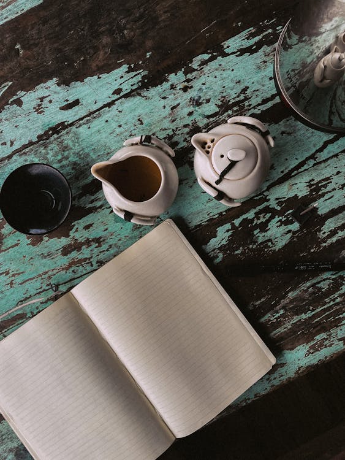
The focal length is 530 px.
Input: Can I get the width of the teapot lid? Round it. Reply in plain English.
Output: 5 cm, roughly.
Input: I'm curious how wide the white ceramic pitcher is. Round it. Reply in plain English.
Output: roughly 10 cm
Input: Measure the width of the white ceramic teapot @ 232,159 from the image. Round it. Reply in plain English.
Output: I'd put it at 9 cm.
